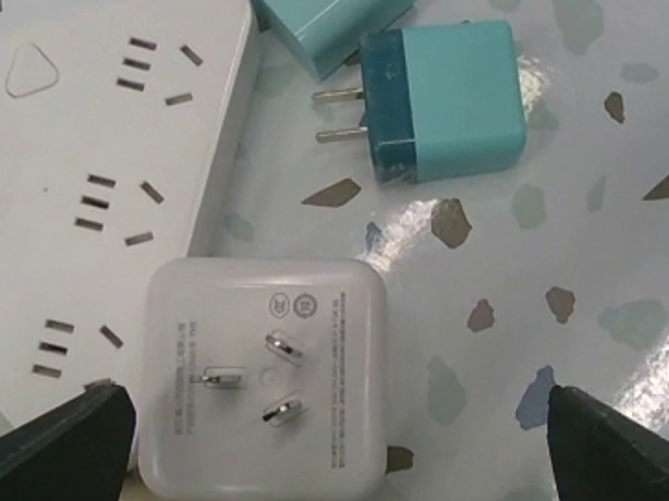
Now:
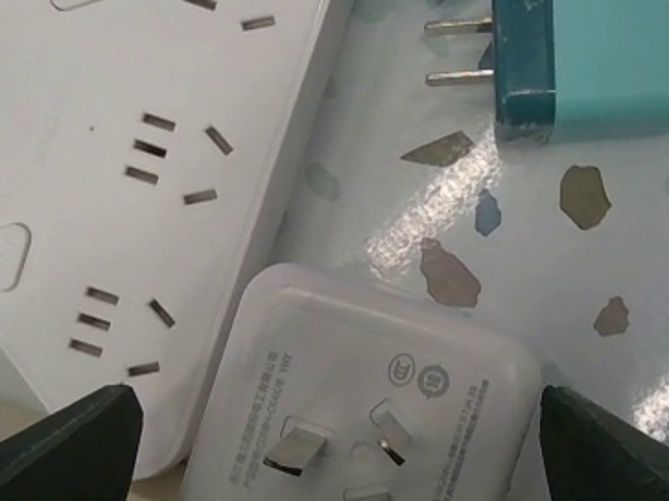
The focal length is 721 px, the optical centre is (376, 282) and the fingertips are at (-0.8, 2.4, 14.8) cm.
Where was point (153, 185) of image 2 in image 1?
[99, 231]
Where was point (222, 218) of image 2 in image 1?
[158, 254]
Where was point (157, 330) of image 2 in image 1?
[108, 351]
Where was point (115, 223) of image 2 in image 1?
[68, 265]
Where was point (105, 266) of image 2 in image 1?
[61, 301]
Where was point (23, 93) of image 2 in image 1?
out of view
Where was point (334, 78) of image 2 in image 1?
[243, 143]
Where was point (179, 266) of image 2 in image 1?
[124, 296]
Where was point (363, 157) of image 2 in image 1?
[271, 204]
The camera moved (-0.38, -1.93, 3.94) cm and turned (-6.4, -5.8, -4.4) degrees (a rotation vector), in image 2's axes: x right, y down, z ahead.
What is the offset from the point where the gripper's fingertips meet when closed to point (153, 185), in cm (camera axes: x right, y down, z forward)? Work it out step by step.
In image 1: (99, 231)
Lens distortion: small
Corrected for the turn = (99, 231) rotated by (6.4, 5.8, 4.4) degrees = (184, 134)
Disparity in y = 134 - 185 = -51 px
Pixels from centre = 134 - 282 = -148 px
Depth = (focal length · move down - pixels from centre · move ahead) / disparity = (721 · (-1.93) - (-148) · 3.94) / (-51) = (-1391.53 - (-583.12)) / (-51) = -808.41 / (-51) = 15.9 cm
Right of the camera = (x - centre x) · depth / focal length = (153 - 376) · 15.9 / 721 = -4.9 cm
Down from the camera = (y - centre y) · depth / focal length = (185 - 282) · 15.9 / 721 = -2.1 cm
Offset = (right, down, depth) - fingertips = (-4.9, -2.1, 15.9) - (-0.8, 2.4, 14.8) = (-4.1, -4.5, 1.1) cm
Is that point where the fingertips would close? no
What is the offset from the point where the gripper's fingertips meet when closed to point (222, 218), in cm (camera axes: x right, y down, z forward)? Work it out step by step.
In image 1: (158, 254)
Lens distortion: small
Corrected for the turn = (158, 254) rotated by (6.4, 5.8, 4.4) degrees = (239, 161)
Disparity in y = 161 - 218 = -57 px
Pixels from centre = 161 - 282 = -121 px
Depth = (focal length · move down - pixels from centre · move ahead) / disparity = (721 · (-1.93) - (-121) · 3.94) / (-57) = (-1391.53 - (-476.74)) / (-57) = -914.79 / (-57) = 16.0 cm
Right of the camera = (x - centre x) · depth / focal length = (222 - 376) · 16.0 / 721 = -3.4 cm
Down from the camera = (y - centre y) · depth / focal length = (218 - 282) · 16.0 / 721 = -1.4 cm
Offset = (right, down, depth) - fingertips = (-3.4, -1.4, 16.0) - (-0.8, 2.4, 14.8) = (-2.6, -3.8, 1.2) cm
Is that point where the fingertips would close? no
